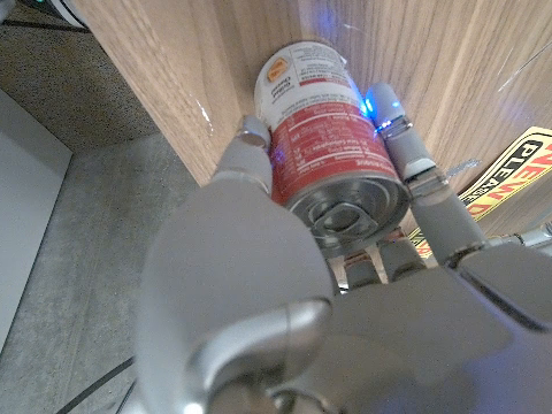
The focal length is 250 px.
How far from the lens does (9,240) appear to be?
92.4 cm

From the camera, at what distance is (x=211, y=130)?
0.19 meters

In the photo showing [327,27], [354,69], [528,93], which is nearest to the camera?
[327,27]

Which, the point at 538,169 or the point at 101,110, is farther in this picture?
the point at 101,110

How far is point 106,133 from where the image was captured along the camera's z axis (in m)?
1.22

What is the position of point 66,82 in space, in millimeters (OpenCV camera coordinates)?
(-768, -421, 1038)

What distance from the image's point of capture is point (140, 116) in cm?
117.4

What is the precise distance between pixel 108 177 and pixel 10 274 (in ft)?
1.41

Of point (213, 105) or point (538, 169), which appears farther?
point (538, 169)

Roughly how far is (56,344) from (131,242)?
33.2 cm

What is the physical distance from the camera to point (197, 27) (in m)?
0.14

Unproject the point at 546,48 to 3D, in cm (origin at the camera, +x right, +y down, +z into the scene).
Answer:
(19.5, -10.4, 17.1)

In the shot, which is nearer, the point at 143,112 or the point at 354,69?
the point at 354,69

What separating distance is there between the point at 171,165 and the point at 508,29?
1.13 meters

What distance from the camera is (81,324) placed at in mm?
823

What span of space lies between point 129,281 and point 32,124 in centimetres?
74.4

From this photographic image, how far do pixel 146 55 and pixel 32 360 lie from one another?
102.9 cm

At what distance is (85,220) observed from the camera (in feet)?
3.42

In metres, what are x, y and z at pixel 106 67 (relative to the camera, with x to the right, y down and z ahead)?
(-0.612, -0.466, 1.014)

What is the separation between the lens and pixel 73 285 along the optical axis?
90.2 centimetres

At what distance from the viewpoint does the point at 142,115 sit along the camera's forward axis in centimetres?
117.1

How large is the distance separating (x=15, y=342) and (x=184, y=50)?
1107 millimetres

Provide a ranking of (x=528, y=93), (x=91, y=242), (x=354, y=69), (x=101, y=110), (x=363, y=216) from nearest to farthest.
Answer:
(x=363, y=216)
(x=354, y=69)
(x=528, y=93)
(x=91, y=242)
(x=101, y=110)
